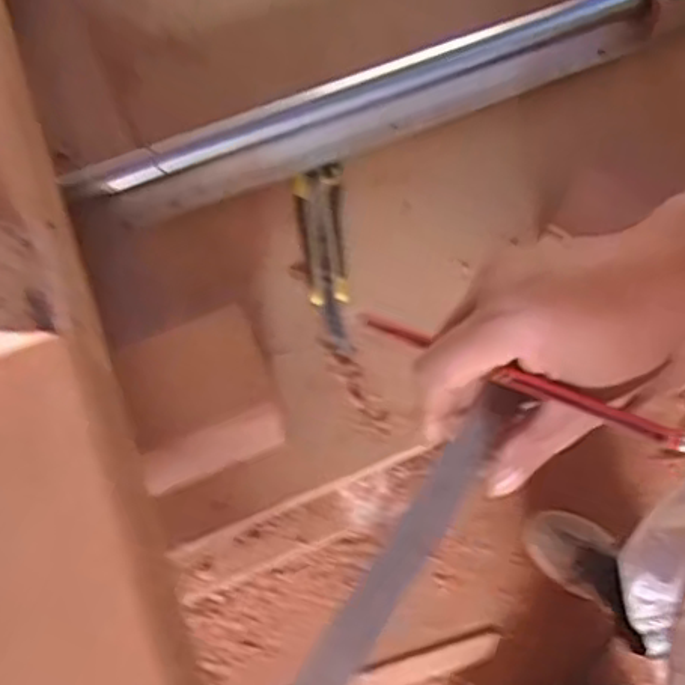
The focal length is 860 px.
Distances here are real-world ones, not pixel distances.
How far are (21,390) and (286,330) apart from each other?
267mm

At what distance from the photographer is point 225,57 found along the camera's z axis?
2.665 feet

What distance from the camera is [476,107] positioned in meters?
0.76

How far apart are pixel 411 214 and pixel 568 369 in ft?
1.29

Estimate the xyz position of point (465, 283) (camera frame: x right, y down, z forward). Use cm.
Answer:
(10.4, -4.9, 72.0)

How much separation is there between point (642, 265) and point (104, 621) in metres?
0.32

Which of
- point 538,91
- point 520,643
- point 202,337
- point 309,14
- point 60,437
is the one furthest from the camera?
point 520,643

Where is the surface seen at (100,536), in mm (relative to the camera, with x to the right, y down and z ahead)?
(-130, 104, 466)

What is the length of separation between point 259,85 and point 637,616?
577 millimetres

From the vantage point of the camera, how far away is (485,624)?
4.552 feet

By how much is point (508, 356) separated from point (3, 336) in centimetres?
27.5

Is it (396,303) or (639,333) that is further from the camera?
(396,303)

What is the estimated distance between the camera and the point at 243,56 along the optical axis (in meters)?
0.82

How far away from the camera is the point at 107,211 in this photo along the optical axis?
703mm

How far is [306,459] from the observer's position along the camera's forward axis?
68.3 centimetres

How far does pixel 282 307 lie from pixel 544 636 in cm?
91.0

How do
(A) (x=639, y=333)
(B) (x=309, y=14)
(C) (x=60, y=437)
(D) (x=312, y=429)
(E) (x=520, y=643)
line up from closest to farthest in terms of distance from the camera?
(A) (x=639, y=333), (C) (x=60, y=437), (D) (x=312, y=429), (B) (x=309, y=14), (E) (x=520, y=643)

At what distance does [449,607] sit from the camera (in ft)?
4.58

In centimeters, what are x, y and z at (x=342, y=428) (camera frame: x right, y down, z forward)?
(0.0, 6.8, 68.7)

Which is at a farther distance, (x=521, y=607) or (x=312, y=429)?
(x=521, y=607)

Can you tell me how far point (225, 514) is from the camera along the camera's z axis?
26.67 inches

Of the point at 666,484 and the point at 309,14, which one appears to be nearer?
the point at 309,14

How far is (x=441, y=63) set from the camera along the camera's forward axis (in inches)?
29.10
